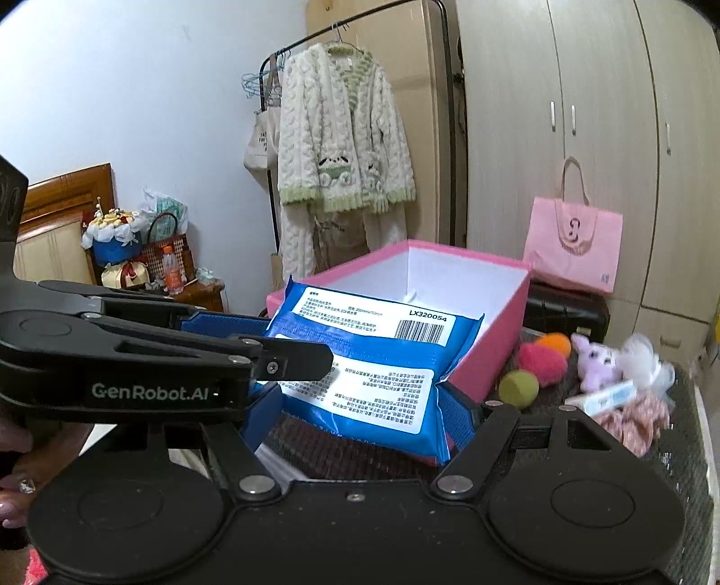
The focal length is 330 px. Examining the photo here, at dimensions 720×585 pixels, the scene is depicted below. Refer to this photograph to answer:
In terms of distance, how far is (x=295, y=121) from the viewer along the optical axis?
0.930 metres

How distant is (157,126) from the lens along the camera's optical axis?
1.084 metres

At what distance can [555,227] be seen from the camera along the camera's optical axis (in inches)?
34.95

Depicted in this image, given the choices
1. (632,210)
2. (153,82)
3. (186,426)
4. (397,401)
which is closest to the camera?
(186,426)

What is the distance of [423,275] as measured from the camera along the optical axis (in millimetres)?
531

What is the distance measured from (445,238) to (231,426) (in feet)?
4.712

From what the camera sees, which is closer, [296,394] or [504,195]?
[296,394]

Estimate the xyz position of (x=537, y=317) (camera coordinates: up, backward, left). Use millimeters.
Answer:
(-12, -904, -550)

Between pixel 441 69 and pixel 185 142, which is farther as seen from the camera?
pixel 185 142

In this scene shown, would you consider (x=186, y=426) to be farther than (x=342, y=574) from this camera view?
Yes

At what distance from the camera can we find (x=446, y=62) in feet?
3.348

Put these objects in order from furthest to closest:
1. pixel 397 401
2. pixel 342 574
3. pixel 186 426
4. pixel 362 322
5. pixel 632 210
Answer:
1. pixel 632 210
2. pixel 362 322
3. pixel 397 401
4. pixel 186 426
5. pixel 342 574

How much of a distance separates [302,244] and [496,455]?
1120 mm

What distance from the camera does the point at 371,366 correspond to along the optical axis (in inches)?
5.86

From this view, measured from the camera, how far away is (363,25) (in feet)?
3.706

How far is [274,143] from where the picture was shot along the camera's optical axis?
127.7cm

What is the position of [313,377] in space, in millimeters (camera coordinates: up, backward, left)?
(-27, -140, 17)

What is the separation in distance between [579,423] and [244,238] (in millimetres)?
1669

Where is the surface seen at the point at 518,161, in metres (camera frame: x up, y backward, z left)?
(0.513, -0.955, -0.552)

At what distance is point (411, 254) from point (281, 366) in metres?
0.442

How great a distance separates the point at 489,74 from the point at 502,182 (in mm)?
402

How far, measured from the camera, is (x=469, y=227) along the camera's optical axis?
3.799ft

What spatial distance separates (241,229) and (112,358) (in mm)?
1627
